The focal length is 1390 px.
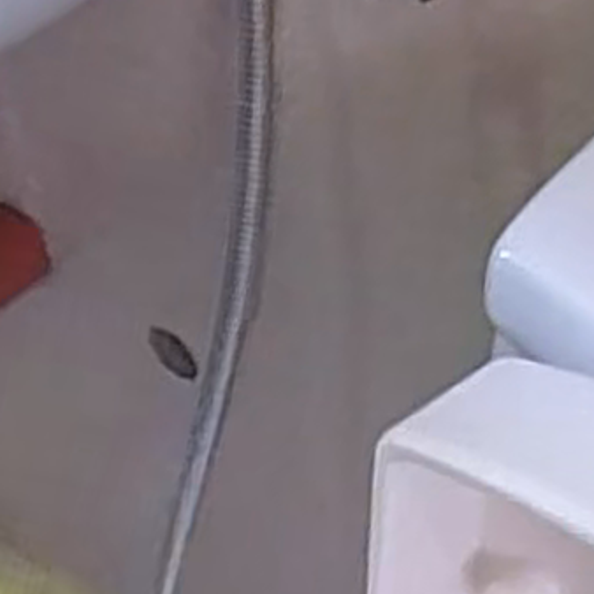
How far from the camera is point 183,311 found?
2.667 ft

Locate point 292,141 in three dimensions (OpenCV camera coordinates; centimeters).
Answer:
(-0.2, -6.7, 60.0)

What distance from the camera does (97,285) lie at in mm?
835

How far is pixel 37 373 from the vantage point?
891 millimetres

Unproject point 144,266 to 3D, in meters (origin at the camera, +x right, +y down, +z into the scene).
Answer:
(-0.087, -0.018, 0.806)

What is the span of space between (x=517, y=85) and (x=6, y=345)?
0.476 m

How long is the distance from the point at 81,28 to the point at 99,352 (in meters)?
0.261

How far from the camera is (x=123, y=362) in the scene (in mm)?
855

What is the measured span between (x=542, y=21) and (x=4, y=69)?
0.376 meters

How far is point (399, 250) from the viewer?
2.014ft

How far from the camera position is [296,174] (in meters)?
0.611

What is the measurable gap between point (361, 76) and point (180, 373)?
1.055 ft

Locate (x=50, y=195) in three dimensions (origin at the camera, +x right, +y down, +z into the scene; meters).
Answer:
(-0.143, -0.059, 0.815)

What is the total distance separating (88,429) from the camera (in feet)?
2.921

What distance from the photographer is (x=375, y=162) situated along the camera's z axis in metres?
0.581

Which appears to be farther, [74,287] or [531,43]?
[74,287]

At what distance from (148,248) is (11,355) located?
152 mm

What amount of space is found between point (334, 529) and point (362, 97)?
1.050 feet

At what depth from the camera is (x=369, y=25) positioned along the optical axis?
540 mm
